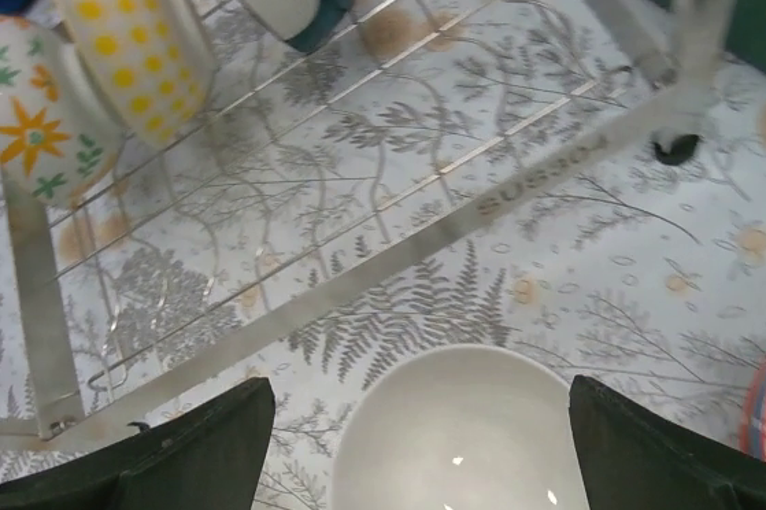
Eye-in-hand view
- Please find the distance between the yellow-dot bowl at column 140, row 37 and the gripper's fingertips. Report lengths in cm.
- approx 25.9 centimeters
